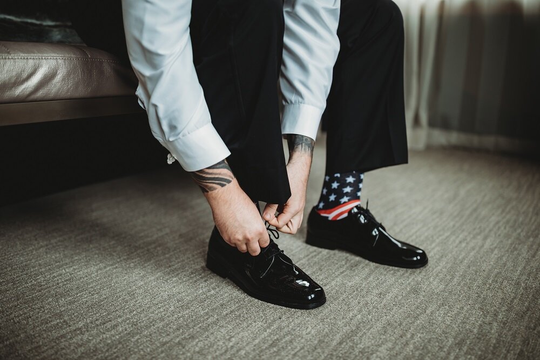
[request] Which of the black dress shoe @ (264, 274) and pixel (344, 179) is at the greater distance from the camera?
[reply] Pixel (344, 179) is further away.
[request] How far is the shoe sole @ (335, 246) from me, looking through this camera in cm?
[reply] Looks like 139 centimeters.
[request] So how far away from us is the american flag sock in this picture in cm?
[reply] It's roughly 137 centimeters from the lens.
